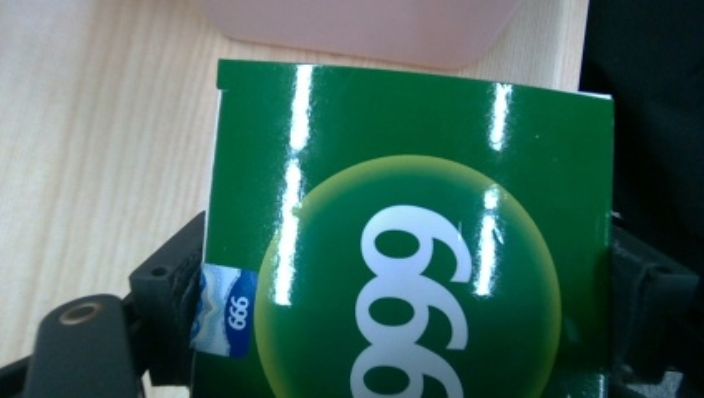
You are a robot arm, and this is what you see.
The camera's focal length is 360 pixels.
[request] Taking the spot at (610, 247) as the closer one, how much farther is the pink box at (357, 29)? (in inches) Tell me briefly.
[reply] Looks like 3.5 inches.
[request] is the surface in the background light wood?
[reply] yes, it's light wood
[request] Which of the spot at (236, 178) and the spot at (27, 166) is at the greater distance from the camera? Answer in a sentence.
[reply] That would be the spot at (27, 166).
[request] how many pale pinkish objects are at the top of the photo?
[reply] there's one.
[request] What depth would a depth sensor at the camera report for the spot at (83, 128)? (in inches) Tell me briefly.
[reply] 7.6 inches or so.
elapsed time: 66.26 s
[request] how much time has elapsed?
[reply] 66.26 s
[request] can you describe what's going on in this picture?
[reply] a shiny green box with white numbers on it sits between two black gripper fingers. behind it there's a light wood surface with part of a pale pink object at the top. the right side of the background is very dark.
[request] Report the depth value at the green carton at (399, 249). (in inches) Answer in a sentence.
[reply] It's roughly 2.8 inches from the lens.
